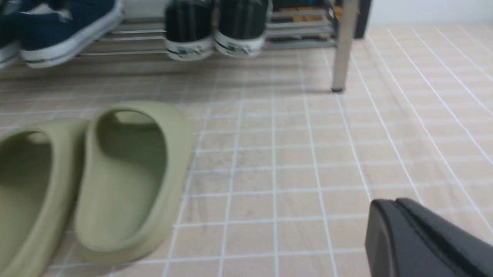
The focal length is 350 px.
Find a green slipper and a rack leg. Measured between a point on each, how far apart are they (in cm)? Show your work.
Green slipper: at (139, 137), depth: about 43.8 cm
Rack leg: at (348, 30), depth: about 48.3 cm
Difference in the image plane: about 31.2 cm
Depth difference = 48.3 - 43.8 = 4.5 cm
Distance = sqrt(difference in the image plane^2 + depth difference^2) = sqrt(31.2^2 + 4.5^2) = 31.5 cm
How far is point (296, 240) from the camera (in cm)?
32.2
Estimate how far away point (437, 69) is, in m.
0.564
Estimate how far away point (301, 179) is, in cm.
38.6
